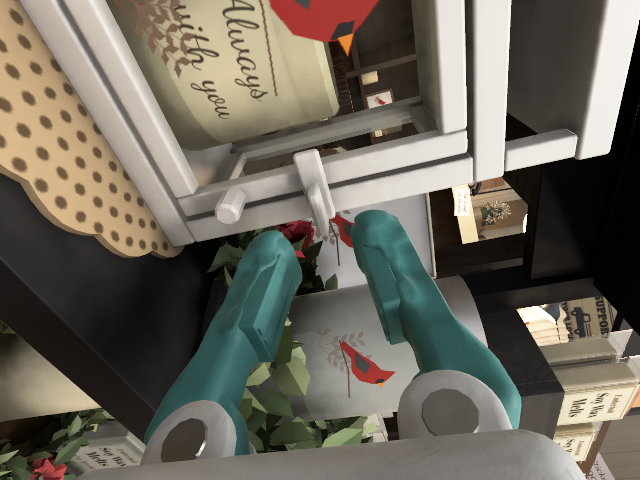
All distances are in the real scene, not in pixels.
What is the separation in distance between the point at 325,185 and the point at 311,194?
1.2cm

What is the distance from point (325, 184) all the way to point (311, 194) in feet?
0.04

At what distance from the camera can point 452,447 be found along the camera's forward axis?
0.04m

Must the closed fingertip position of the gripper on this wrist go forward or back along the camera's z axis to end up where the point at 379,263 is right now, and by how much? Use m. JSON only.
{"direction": "back", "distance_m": 0.026}

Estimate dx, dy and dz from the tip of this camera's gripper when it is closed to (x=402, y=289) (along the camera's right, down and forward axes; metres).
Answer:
(0.018, 0.009, -0.037)

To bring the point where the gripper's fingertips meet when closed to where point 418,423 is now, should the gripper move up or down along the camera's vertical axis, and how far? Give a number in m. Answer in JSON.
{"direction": "down", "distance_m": 0.028}

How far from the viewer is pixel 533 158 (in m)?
0.14

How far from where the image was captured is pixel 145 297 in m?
0.14

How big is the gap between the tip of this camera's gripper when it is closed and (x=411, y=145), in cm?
5.3

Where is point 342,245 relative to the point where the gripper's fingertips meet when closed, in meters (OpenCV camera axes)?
(0.019, 0.002, 0.202)

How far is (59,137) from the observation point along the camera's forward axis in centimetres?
11.5

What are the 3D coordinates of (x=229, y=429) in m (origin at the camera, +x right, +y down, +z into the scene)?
(-0.018, 0.037, 0.068)

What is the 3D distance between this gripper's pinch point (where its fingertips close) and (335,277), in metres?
0.20

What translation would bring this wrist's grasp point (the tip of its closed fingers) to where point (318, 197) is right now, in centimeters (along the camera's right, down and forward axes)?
(-0.2, -1.9, 0.6)

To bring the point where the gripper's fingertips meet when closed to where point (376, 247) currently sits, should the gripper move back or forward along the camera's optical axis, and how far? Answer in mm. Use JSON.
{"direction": "back", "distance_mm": 21}

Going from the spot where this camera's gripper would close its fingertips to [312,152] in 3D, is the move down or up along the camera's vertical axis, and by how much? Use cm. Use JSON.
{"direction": "up", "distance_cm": 3.6}

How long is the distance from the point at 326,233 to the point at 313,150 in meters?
0.03

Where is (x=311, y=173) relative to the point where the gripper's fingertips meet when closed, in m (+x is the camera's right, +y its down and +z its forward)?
(-0.005, -0.029, 0.012)

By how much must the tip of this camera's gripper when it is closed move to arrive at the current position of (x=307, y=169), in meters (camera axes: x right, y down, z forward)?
(-0.007, -0.030, 0.011)

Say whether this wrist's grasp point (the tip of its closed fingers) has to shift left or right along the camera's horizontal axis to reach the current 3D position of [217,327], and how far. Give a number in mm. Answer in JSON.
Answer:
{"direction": "left", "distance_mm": 30}
